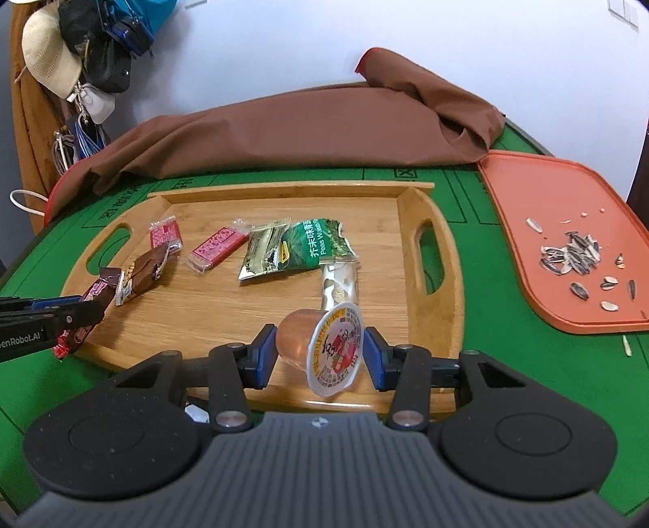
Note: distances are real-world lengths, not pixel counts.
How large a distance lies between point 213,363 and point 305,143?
40.5 centimetres

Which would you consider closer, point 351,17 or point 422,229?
point 422,229

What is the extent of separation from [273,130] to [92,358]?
398 mm

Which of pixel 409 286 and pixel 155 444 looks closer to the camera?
pixel 155 444

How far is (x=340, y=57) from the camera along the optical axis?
2.512ft

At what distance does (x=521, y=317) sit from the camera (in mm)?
204

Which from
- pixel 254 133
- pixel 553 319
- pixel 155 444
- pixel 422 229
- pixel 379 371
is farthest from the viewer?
pixel 254 133

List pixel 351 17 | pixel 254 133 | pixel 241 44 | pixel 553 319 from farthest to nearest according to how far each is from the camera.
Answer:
pixel 241 44 → pixel 351 17 → pixel 254 133 → pixel 553 319

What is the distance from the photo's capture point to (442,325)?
0.176m

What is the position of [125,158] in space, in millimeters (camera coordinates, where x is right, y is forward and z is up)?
(-352, 443, 181)

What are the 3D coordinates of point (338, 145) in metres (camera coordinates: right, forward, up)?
(0.027, 0.427, 0.168)

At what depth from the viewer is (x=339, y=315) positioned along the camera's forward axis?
0.402ft

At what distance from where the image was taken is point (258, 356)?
0.100 m

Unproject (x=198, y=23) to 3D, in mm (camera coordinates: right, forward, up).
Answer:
(-404, 714, 776)

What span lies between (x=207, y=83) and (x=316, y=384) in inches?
42.04

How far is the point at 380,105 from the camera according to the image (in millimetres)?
468

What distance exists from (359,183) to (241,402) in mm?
301

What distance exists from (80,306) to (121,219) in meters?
0.189

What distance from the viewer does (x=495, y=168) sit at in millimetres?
392

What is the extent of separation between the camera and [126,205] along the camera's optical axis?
1.432 feet

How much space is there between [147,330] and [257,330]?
0.100 metres

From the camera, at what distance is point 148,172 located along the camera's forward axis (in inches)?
18.75

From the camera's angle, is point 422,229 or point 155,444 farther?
point 422,229
